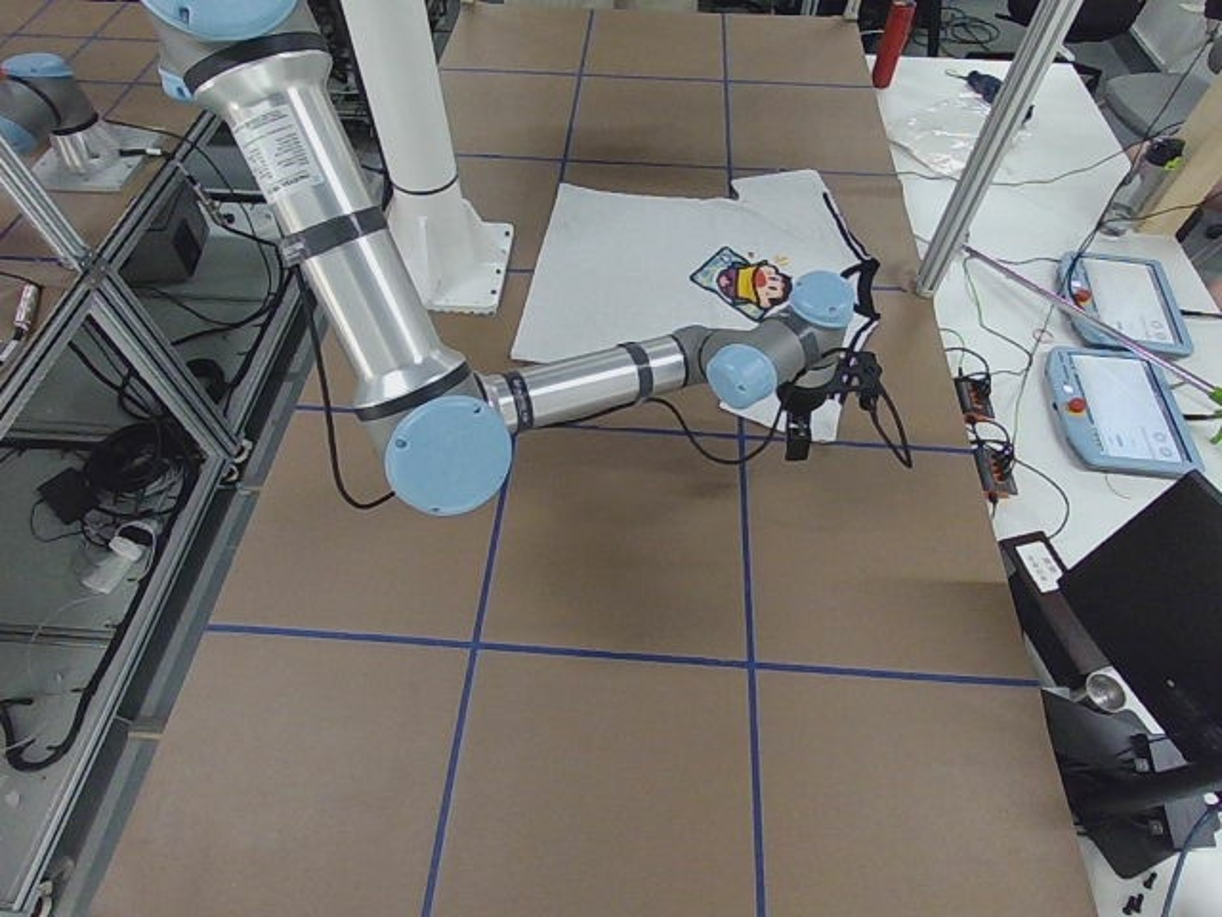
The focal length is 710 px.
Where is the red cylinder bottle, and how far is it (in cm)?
(896, 31), 198.2 cm
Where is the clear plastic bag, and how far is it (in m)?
(944, 132), 1.971 m
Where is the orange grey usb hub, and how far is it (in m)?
(974, 396), 1.379 m
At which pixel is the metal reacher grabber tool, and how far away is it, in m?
(1051, 295), 1.559 m
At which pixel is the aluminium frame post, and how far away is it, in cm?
(1001, 136), 114.0 cm
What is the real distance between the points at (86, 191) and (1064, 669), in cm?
223.2
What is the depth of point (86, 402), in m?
2.189
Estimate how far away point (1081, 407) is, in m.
1.354
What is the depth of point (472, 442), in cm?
65.1
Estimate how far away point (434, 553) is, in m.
1.106
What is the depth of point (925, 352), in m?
1.351
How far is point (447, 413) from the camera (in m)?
0.631
